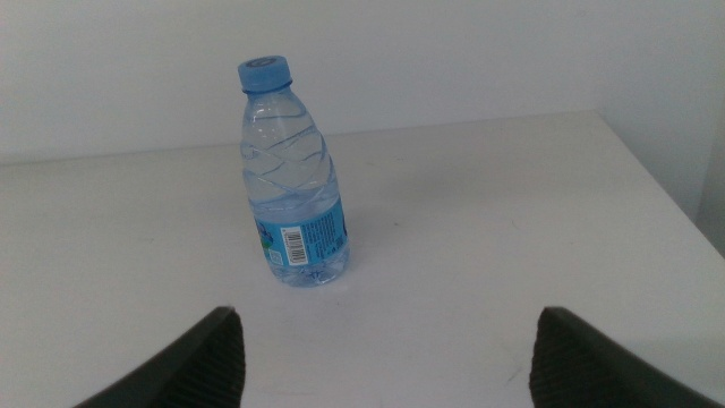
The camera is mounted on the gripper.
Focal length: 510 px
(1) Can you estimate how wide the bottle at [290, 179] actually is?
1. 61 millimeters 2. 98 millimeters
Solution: 1
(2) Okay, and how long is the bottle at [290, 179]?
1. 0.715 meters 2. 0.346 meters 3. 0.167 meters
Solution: 3
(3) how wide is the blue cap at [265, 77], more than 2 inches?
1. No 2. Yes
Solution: 1
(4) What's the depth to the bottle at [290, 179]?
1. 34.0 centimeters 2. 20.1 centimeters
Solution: 1
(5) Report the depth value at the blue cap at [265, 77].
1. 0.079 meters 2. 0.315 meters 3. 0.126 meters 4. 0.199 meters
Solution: 2
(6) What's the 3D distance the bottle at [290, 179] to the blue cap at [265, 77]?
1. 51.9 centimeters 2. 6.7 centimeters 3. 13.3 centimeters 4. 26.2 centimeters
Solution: 2
